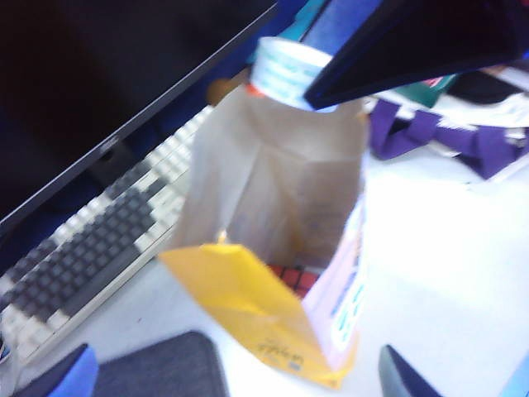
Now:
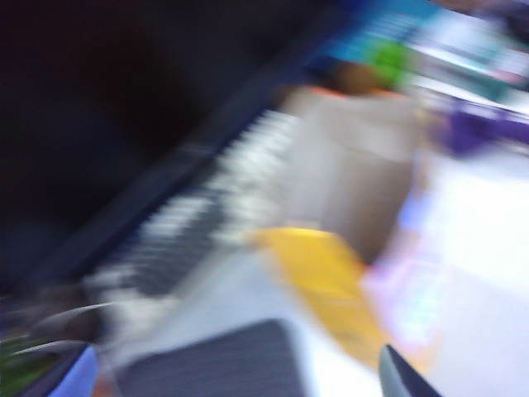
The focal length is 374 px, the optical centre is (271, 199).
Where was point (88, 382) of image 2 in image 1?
on the gripper
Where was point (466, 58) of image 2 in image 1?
hidden
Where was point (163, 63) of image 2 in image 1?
[69, 45]
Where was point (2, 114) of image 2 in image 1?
out of view
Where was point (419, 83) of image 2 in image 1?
hidden
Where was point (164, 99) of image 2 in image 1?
[71, 87]
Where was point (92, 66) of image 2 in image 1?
out of view
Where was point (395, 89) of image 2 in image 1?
hidden
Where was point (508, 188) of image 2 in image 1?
[435, 189]
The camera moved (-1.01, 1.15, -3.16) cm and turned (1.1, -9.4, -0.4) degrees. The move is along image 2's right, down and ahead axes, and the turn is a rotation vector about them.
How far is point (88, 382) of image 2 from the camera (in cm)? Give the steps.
Match in image 1: it moves with the camera, so can't triangulate
Estimated depth ≈ 9.2 cm
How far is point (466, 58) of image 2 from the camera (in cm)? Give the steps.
Match in image 1: hidden, so can't triangulate
Estimated depth ≈ 51.6 cm
